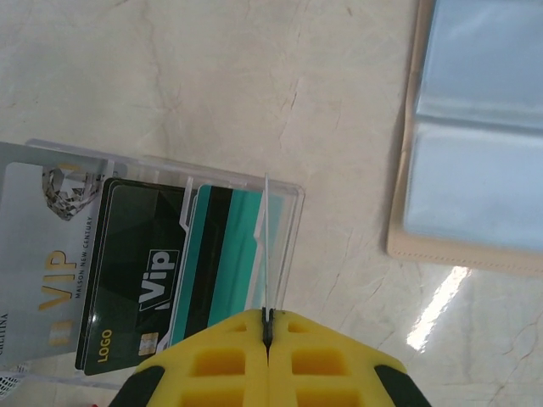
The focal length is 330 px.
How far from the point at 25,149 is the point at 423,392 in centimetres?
23.4

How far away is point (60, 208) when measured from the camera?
0.463ft

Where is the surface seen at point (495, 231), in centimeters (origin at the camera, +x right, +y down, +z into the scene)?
(12.1, 1.4, 17.3)

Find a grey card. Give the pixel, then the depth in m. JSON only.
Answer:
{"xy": [42, 263], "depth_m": 0.141}

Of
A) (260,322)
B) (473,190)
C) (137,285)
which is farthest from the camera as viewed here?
(473,190)

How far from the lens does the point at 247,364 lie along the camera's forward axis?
63 millimetres

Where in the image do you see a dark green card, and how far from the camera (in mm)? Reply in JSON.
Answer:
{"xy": [136, 280], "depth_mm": 150}

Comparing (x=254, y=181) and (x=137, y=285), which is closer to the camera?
(x=137, y=285)

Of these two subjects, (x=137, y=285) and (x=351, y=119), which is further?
(x=351, y=119)

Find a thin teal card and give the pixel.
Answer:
[268, 246]

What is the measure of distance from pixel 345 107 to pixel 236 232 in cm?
9.2

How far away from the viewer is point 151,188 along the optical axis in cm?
14.7

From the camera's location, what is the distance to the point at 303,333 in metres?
0.076

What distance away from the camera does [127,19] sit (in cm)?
19.1

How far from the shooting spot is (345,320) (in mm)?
191

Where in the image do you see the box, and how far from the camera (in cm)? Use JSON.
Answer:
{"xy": [170, 254], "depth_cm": 15.9}

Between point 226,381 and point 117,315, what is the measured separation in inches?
4.33

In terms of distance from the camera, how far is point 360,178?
0.186 m

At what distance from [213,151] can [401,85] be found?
11.0 cm

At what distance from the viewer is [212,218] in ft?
0.495

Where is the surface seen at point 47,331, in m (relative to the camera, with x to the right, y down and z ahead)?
(-0.097, 0.056, 0.146)
